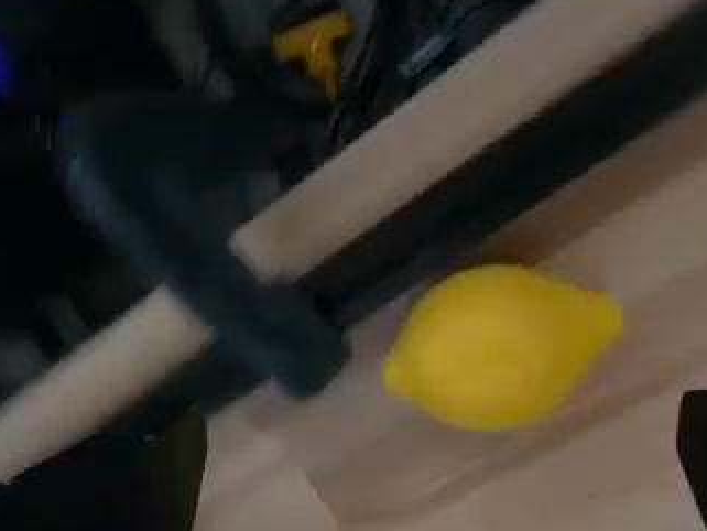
Depth-wise, along the approach, the dark frame rail lies in front of the fingers by eighty-one millimetres.
To center the dark frame rail on the tool axis, the gripper moves forty-two millimetres right and thirty-eight millimetres up.
I need to move sideways to line up with the yellow lemon, and the move is nineteen millimetres right.
The approach-axis offset between the TCP and the yellow lemon is sixty-four millimetres.
